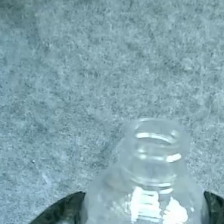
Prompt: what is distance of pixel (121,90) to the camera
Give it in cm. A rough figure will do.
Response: 23 centimetres

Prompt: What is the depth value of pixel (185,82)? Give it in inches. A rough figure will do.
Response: 9 inches

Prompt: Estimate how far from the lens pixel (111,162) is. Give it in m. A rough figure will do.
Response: 0.24 metres

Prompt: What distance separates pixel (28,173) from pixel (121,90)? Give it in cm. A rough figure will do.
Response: 9 centimetres

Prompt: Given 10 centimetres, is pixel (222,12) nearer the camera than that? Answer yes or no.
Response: No

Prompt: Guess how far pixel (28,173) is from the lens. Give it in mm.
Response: 235 millimetres

